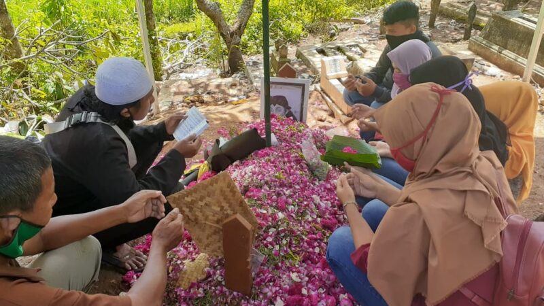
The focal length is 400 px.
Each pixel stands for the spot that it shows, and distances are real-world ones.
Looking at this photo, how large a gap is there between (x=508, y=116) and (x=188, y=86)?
5779 millimetres

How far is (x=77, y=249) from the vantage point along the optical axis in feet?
6.85

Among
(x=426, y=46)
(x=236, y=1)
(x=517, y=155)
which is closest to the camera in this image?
(x=517, y=155)

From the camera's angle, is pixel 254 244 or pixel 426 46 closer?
pixel 254 244

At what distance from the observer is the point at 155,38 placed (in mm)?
7242

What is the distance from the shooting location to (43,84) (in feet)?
19.3

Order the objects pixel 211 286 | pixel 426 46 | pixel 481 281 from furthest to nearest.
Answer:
pixel 426 46
pixel 211 286
pixel 481 281

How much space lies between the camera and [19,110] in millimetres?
5707

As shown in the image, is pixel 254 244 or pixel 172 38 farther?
pixel 172 38

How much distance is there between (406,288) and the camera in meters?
1.72

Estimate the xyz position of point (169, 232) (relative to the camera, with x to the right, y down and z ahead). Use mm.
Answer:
(-517, 404, 2004)

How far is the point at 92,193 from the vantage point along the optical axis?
247 cm

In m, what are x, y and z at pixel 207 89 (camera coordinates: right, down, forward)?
(-1.18, -1.16, 7.26)

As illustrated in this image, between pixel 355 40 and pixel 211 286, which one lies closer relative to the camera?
pixel 211 286

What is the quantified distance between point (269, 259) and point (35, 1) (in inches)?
335

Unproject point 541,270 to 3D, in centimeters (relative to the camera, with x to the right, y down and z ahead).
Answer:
(104, 45, 153)

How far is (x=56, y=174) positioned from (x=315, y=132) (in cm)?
255

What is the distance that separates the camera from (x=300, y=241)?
8.56 feet

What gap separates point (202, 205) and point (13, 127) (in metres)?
4.10

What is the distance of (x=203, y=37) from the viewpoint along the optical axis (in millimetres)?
9492

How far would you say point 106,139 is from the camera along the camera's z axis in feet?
7.29

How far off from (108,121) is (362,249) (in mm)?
1615

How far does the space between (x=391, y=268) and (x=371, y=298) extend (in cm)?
47
